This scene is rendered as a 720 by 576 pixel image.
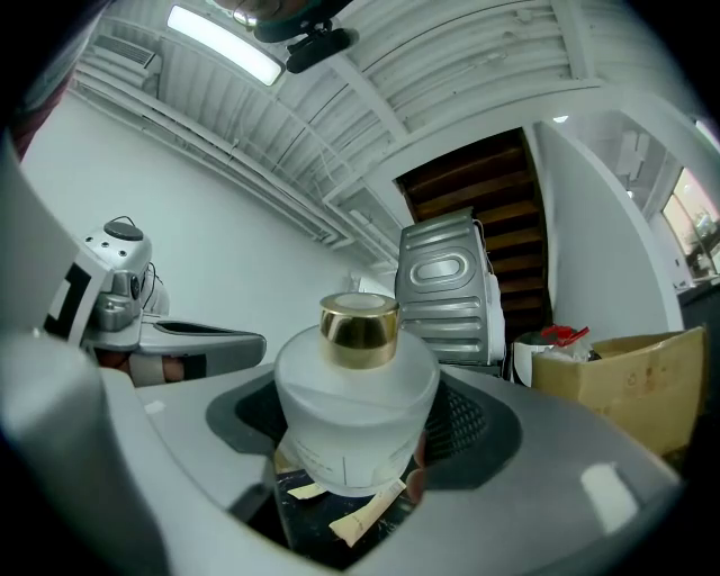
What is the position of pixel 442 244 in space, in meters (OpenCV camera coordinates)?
(0.447, -0.208, 0.874)

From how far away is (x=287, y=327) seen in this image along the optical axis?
182.4cm

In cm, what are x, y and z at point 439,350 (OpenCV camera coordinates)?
(34.3, 29.8, 68.4)

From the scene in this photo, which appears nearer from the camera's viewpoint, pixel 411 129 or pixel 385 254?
pixel 411 129

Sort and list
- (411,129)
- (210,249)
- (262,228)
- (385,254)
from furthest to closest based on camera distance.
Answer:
(385,254), (262,228), (210,249), (411,129)

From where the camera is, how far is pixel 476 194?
1.24 metres

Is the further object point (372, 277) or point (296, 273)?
point (372, 277)

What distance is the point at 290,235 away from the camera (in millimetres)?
2028

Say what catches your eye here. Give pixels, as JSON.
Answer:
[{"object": "bottle", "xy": [358, 394]}]

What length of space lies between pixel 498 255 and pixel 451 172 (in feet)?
3.19

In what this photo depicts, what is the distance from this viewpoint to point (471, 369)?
1.864ft

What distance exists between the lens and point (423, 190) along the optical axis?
4.876 feet

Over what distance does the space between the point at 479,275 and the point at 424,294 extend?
0.922 feet

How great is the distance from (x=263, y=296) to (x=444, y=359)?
1747 mm

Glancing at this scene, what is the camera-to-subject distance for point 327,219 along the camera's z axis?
1.92 m

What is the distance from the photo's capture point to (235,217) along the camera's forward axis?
5.040 feet

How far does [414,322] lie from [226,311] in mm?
1647

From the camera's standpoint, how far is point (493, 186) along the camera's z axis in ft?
3.76
